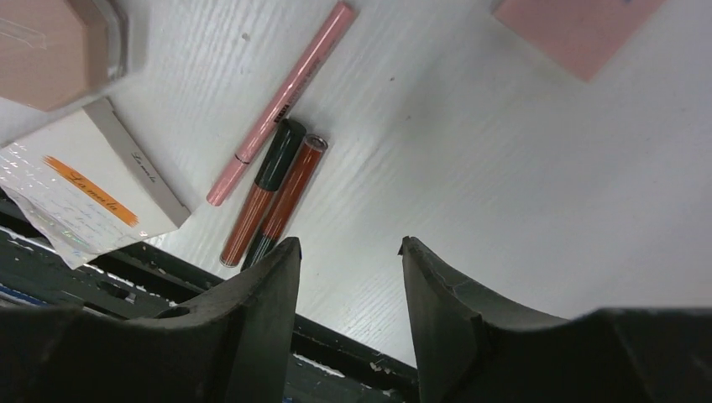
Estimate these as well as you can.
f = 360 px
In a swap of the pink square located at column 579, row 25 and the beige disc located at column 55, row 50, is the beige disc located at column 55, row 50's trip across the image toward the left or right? right
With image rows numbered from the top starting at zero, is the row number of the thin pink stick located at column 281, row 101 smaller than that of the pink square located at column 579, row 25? no
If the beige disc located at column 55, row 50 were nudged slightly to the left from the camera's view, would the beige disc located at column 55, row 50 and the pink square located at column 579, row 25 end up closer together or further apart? further apart
